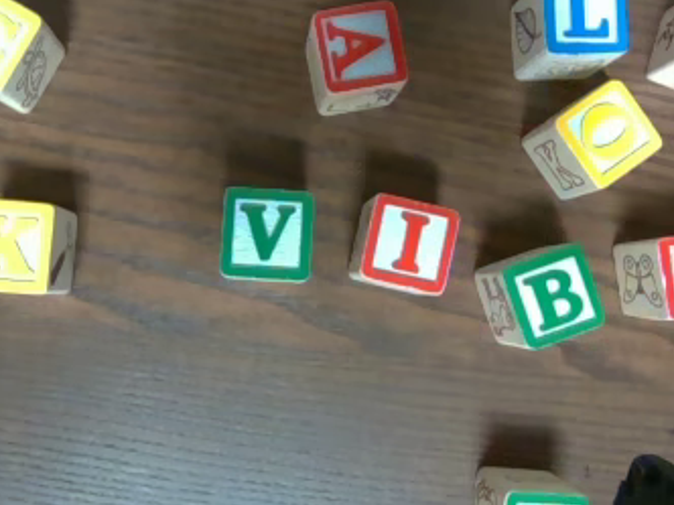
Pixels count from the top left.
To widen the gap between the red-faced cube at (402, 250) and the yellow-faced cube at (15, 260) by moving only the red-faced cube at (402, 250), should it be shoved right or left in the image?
right
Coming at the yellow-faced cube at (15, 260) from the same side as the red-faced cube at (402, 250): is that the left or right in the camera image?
right
